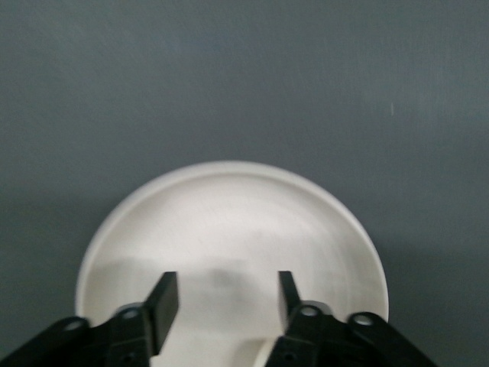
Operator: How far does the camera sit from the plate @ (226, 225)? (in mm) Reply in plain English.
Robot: In camera coordinates, the plate has a depth of 196 mm.
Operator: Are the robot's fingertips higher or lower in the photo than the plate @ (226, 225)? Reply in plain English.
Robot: The robot's fingertips are lower in the photo.
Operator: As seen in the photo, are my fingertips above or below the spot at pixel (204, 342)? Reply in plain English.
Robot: The fingertips appear above the spot at pixel (204, 342) in the photo.
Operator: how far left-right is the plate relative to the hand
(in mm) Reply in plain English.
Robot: The lateral move that lines the hand up with the plate is 3 mm left.
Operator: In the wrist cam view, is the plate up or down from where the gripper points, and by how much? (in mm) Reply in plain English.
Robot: From the hand camera's perspective, the plate is offset from the gripper centerline by 34 mm up.
